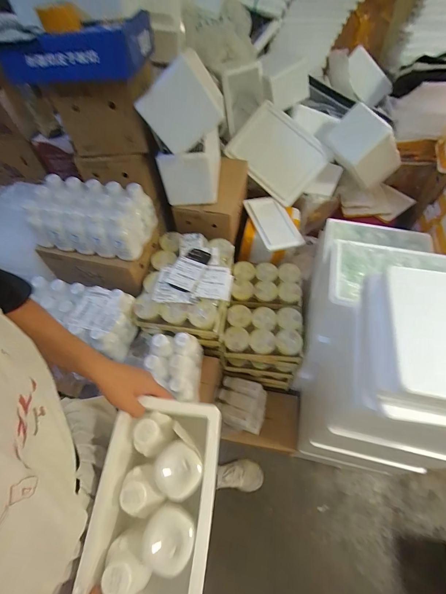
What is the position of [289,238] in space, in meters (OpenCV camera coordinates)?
(0.258, -0.224, 1.079)

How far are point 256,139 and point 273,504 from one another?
1.559 m

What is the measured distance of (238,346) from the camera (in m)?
0.931

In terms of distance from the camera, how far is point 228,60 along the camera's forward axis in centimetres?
111.6

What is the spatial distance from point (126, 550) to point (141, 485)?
94mm

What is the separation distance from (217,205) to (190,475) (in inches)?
31.43

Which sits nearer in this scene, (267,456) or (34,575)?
(34,575)

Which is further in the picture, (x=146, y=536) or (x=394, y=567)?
(x=394, y=567)

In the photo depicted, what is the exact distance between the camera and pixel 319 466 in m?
1.185

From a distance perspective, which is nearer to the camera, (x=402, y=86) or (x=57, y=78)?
(x=57, y=78)

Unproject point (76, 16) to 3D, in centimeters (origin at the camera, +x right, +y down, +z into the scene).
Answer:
(-32.4, -62.0, 61.7)

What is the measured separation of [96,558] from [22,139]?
45.68 inches

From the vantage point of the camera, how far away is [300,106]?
120.2cm

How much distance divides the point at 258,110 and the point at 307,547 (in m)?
1.749

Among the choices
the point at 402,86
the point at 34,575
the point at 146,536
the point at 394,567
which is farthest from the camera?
the point at 402,86

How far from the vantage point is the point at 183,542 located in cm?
39.0

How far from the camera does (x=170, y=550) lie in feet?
1.259

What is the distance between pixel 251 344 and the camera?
3.058 ft

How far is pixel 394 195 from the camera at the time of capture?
135.1cm

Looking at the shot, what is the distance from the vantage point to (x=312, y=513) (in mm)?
1118

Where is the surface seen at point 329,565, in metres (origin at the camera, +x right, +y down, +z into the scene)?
(0.389, 0.989, 1.028)

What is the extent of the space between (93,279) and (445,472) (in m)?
1.565

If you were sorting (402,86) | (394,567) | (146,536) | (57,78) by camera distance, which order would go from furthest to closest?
(402,86) > (394,567) > (57,78) > (146,536)
